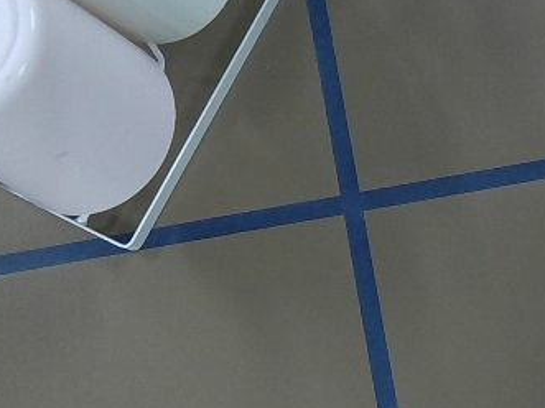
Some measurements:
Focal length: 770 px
Q: depth from camera for pixel (83, 41)
(Unit: meters) No need to be exact. Leave out the unit.
A: 0.26
Q: Who's farther from the camera here, pixel (61, 241) or pixel (53, 143)?
A: pixel (61, 241)
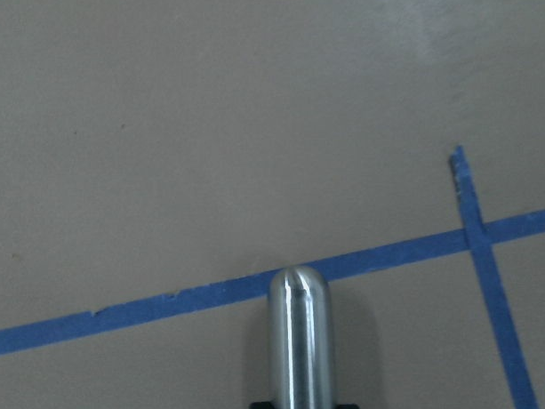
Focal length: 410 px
Q: depth from camera for pixel (446, 22)
(Unit: meters) No need to be exact. Leave out the unit.
A: 0.20
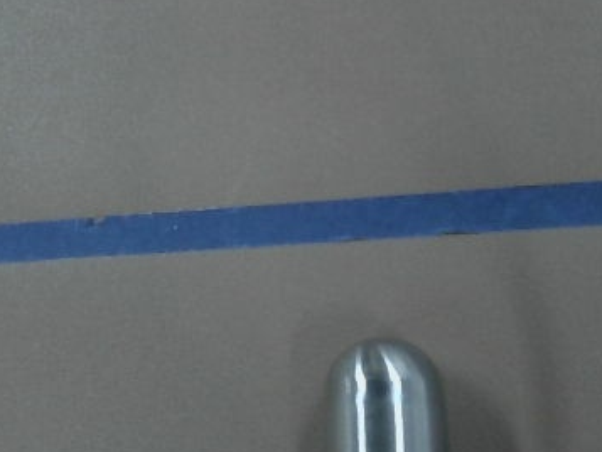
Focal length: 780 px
Q: depth from camera for pixel (496, 326)
(Unit: meters) No need to be exact. Leave out the unit.
A: 0.17
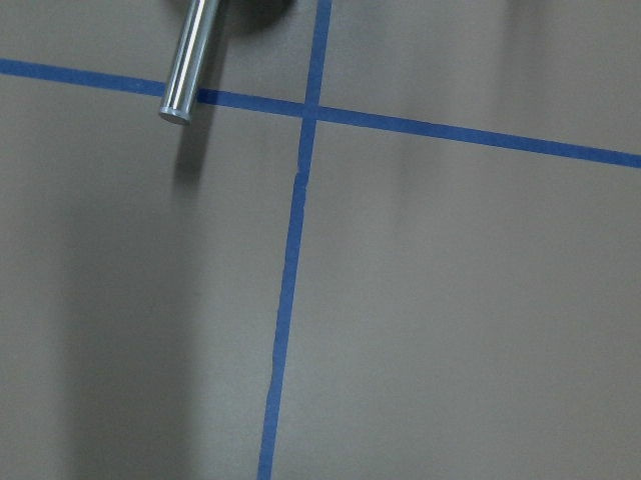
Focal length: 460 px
Q: depth from camera for pixel (310, 339)
(Unit: meters) No need to be exact. Leave out the unit.
A: 0.34
